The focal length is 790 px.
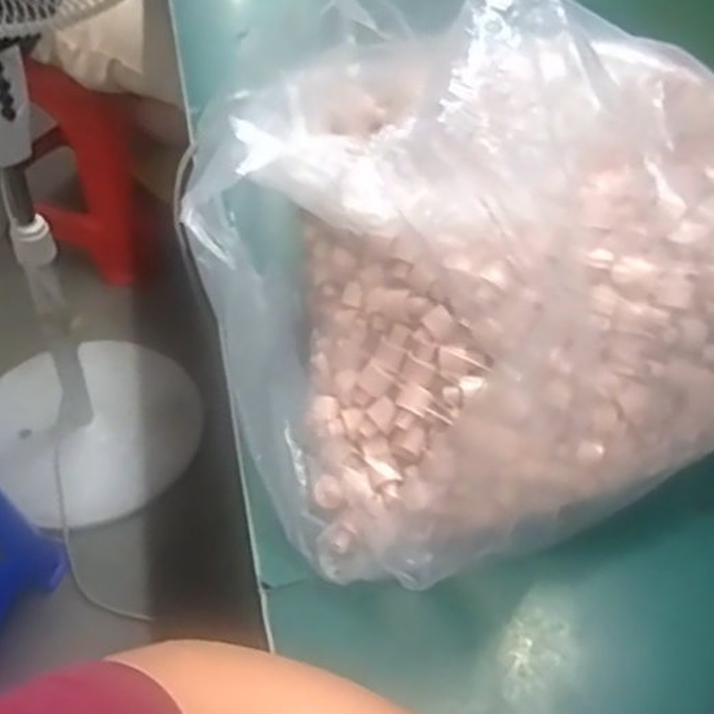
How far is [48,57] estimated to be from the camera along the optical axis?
1.285m

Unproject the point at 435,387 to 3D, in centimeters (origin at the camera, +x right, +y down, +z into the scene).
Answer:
(3.7, 1.5, 37.1)

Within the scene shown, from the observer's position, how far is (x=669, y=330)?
0.343 m

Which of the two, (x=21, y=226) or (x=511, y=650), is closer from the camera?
(x=511, y=650)

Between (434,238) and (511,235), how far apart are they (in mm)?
36

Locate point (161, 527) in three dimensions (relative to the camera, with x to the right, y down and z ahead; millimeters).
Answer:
(-299, 265, 1219)

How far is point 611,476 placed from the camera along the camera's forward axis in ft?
1.222

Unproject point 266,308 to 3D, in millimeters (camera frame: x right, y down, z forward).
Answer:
(-48, -25, 424)

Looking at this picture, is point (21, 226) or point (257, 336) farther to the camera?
point (21, 226)

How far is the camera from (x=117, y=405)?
4.423 ft

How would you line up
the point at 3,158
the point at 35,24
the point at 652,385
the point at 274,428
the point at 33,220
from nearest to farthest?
the point at 652,385, the point at 274,428, the point at 35,24, the point at 3,158, the point at 33,220

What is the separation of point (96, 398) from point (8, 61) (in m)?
0.631

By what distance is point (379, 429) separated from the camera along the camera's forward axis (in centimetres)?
38.1

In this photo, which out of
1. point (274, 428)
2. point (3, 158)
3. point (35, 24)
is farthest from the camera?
point (3, 158)

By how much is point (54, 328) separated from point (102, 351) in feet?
0.821

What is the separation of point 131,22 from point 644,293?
111.1 cm

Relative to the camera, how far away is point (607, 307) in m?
0.346

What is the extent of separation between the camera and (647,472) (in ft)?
1.232

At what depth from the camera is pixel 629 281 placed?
343 millimetres

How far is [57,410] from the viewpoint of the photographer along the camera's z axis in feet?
4.430

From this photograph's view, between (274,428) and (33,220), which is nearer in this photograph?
(274,428)

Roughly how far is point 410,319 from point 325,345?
0.054 m

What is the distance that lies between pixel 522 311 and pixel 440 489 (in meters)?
0.089
